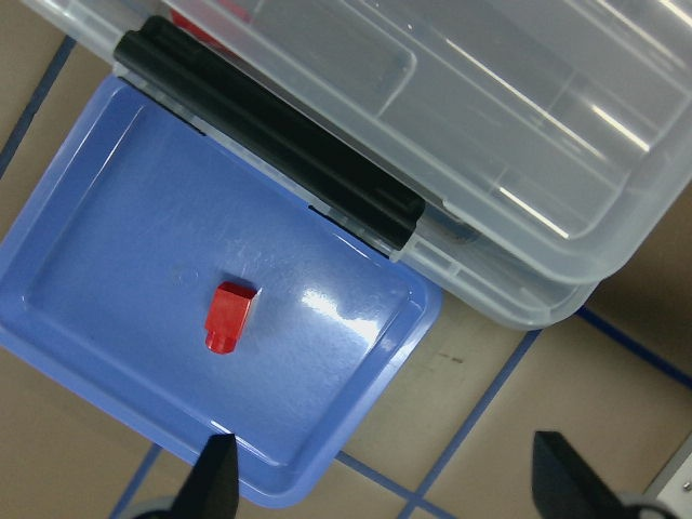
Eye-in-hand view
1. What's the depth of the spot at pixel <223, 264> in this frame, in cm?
44.5 centimeters.
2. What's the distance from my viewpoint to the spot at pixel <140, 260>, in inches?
17.4 inches.
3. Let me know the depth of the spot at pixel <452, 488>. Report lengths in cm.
48.3 centimeters.
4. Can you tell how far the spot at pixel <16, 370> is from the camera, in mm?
458 millimeters.
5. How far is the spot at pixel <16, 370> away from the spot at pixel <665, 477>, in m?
0.620 meters.
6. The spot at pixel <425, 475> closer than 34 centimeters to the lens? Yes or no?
No.
